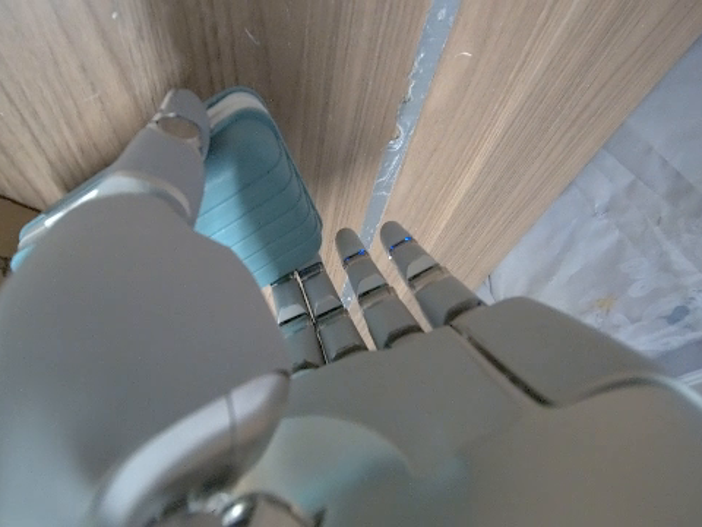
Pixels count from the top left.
Q1. Range to the spot at <509, 113>, in m?
A1. 0.272 meters

Q2. Range to the spot at <38, 66>, in m?
A2. 0.115 meters

Q3. Range to the spot at <202, 37>, in m?
A3. 0.137 meters

